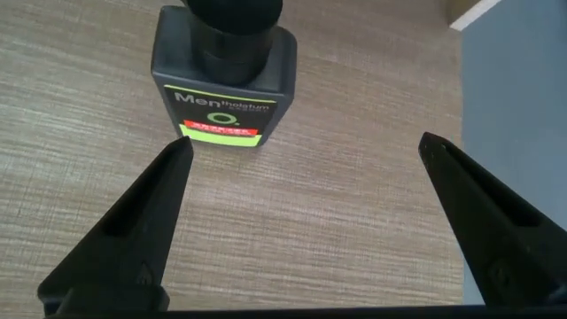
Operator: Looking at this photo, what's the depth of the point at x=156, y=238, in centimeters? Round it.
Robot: 8
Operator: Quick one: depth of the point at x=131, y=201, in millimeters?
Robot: 82
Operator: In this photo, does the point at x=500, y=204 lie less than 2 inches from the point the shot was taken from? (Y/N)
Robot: N
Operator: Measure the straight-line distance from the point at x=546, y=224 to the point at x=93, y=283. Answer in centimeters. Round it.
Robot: 11
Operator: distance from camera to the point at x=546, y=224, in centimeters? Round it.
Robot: 7
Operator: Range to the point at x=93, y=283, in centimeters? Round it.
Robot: 6
